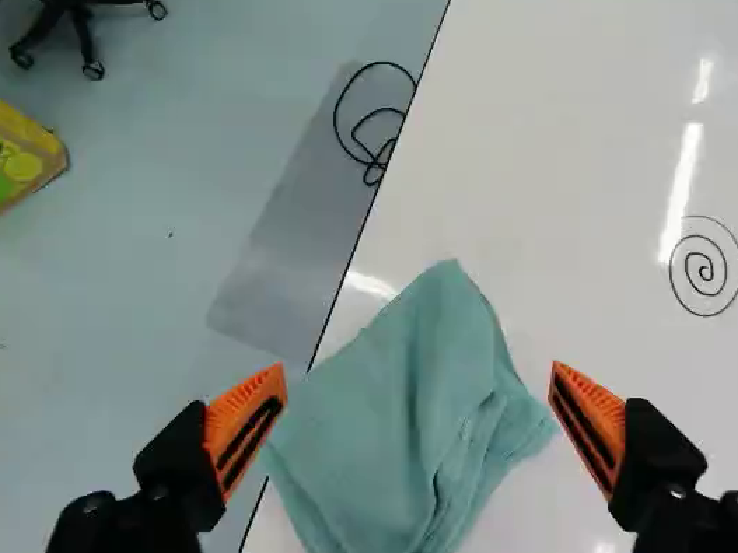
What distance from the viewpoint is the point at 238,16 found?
156.3 centimetres

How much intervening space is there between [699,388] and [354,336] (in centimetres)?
31.0

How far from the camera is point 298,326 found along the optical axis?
1138 mm

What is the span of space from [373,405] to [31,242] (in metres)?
1.65

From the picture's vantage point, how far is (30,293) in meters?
1.30

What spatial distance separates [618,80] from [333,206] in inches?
38.42

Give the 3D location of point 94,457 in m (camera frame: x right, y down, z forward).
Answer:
(-0.841, 0.561, 1.102)

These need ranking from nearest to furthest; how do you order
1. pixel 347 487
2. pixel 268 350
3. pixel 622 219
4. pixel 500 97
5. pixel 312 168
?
pixel 347 487, pixel 622 219, pixel 500 97, pixel 268 350, pixel 312 168

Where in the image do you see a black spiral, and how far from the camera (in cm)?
(707, 266), 28.0 cm

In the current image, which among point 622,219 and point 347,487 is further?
point 622,219

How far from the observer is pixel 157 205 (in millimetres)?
1337

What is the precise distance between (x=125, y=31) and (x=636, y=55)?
2.02 meters

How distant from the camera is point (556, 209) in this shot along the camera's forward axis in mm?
315

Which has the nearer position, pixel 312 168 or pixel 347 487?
pixel 347 487

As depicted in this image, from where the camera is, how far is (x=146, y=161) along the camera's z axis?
4.599 feet

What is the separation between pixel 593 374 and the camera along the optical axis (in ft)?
0.87

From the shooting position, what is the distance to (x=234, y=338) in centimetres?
115.5

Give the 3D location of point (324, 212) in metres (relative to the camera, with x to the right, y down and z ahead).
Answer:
(-0.151, -0.224, 1.239)
